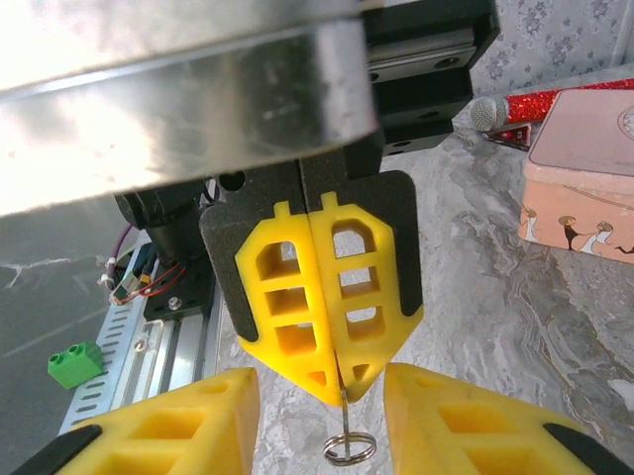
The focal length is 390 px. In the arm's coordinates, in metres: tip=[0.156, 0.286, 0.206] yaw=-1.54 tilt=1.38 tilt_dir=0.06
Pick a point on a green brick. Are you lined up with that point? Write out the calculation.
Green brick: pixel (77, 365)
Spot straight below the gripper: below the image
Offset right in the image: about -0.243 m
Offset up in the image: about 0.153 m
Image right, in the arm's axes = (cos(yaw), sin(yaw)) = (cos(-1.54), sin(-1.54)) = (0.031, -1.000)
Image up, in the arm's axes = (-sin(yaw), cos(yaw)) = (1.000, 0.031)
Move = offset right * image right + offset up * image up = -0.243 * (0.031, -1.000) + 0.153 * (1.000, 0.031) = (0.145, 0.248) m
Goal = tip + move = (0.156, 0.286) + (0.145, 0.248) = (0.301, 0.534) m
Length of the move = sqrt(0.145^2 + 0.248^2) = 0.287 m
Lined up (within 0.02 m)? 0.287 >= 0.02, so no
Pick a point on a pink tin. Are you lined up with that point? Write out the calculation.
Pink tin: pixel (578, 208)
Spot straight below the gripper: below the image
Offset right in the image: about 0.206 m
Offset up in the image: about 0.224 m
Image right, in the arm's axes = (cos(yaw), sin(yaw)) = (cos(-1.54), sin(-1.54)) = (0.031, -1.000)
Image up, in the arm's axes = (-sin(yaw), cos(yaw)) = (1.000, 0.031)
Move = offset right * image right + offset up * image up = 0.206 * (0.031, -1.000) + 0.224 * (1.000, 0.031) = (0.230, -0.199) m
Goal = tip + move = (0.156, 0.286) + (0.230, -0.199) = (0.386, 0.087) m
Length of the move = sqrt(0.230^2 + (-0.199)^2) = 0.304 m
Lined up (within 0.02 m)? 0.304 >= 0.02, so no
